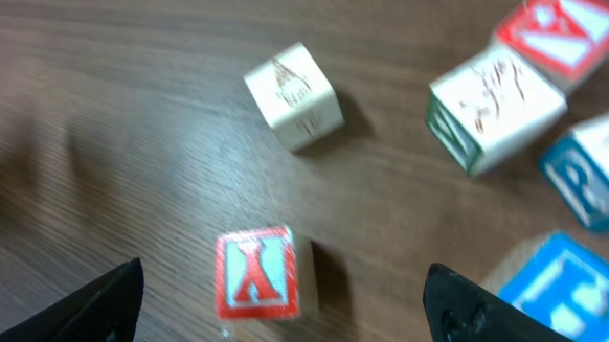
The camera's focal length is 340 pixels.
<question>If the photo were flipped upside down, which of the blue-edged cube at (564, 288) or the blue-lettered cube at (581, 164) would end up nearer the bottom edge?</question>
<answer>the blue-lettered cube</answer>
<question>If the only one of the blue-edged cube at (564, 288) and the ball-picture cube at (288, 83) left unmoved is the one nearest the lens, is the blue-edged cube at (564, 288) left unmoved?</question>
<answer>yes</answer>
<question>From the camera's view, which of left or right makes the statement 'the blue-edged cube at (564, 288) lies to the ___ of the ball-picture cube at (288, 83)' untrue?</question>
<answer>left</answer>
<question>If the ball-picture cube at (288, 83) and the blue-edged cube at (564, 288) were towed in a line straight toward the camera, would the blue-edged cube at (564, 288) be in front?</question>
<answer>yes</answer>
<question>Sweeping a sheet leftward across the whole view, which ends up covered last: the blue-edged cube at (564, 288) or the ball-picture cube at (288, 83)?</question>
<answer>the ball-picture cube</answer>
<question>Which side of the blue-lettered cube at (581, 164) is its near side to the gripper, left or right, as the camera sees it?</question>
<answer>left</answer>
